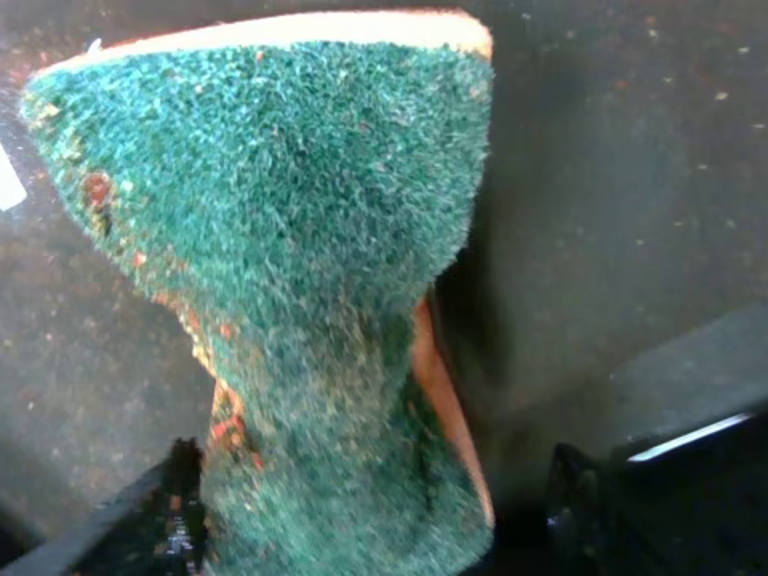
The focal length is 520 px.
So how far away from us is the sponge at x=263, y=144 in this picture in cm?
6.6 cm.
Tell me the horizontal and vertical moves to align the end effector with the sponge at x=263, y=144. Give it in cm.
Left 1.4 cm / up 6.0 cm.
